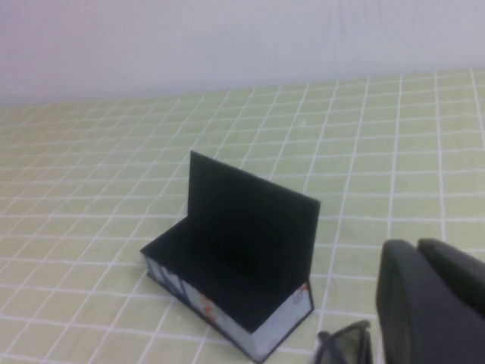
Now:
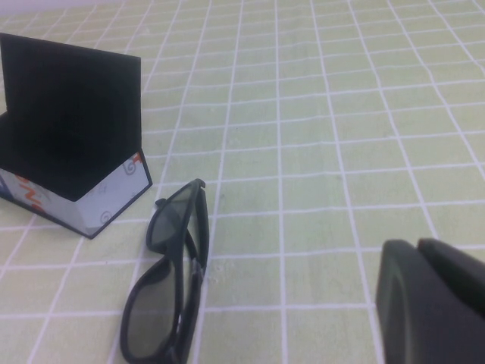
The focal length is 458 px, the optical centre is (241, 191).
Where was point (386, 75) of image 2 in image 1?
out of view
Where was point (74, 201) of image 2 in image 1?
[250, 333]
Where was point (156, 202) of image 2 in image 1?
[319, 334]
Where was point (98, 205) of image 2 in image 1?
[267, 333]
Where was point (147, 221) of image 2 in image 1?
[310, 354]
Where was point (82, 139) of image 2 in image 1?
[253, 260]
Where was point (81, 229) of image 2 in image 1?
[252, 354]
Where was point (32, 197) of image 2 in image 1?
[210, 312]
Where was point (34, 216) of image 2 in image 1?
[208, 327]
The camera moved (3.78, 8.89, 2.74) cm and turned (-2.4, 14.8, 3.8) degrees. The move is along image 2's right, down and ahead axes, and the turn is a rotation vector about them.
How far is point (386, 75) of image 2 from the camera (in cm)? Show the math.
In image 1: out of view, so can't triangulate
Depth by eye ≈ 45.0 cm
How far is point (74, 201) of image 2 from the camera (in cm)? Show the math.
In image 1: (250, 333)
Lens distortion: small
With the camera's turn undone = (250, 333) rotated by (2.4, -14.8, -3.8) degrees = (139, 319)
Shift in y = 319 - 201 = 118 px
Pixels from centre = 319 - 191 = 128 px
Depth = (focal length × move down - pixels from centre × move ahead) / shift = (458 × 8.89 - 128 × 2.74) / 118 = (4071.62 - 350.72) / 118 = 3720.9 / 118 = 31.5 cm
